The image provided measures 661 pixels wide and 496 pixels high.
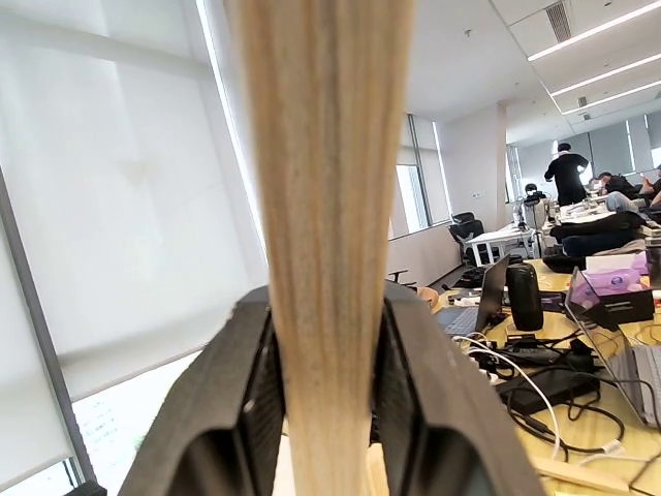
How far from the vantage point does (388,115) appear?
5.2 centimetres

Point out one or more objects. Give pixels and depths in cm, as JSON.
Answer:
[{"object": "leg", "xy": [319, 155], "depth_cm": 5.4}]

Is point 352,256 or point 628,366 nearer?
point 352,256

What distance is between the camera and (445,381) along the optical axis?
58 millimetres

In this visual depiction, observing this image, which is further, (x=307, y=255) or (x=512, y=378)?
(x=512, y=378)

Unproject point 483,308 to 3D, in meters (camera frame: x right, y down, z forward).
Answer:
(0.504, 0.140, 1.029)

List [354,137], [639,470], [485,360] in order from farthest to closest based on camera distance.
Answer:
1. [485,360]
2. [639,470]
3. [354,137]

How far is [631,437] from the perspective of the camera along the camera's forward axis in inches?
20.57

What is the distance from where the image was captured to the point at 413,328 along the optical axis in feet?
0.222

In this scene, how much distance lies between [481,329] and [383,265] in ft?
3.778

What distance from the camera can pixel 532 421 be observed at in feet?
1.983

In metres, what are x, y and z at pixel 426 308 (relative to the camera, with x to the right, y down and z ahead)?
(0.022, 0.010, 0.073)

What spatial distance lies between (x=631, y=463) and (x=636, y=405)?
0.138 meters

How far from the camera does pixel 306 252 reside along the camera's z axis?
60 mm

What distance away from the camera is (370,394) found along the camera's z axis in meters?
0.076

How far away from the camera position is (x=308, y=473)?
90 millimetres

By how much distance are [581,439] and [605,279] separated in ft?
1.982

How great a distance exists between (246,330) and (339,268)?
0.082 ft
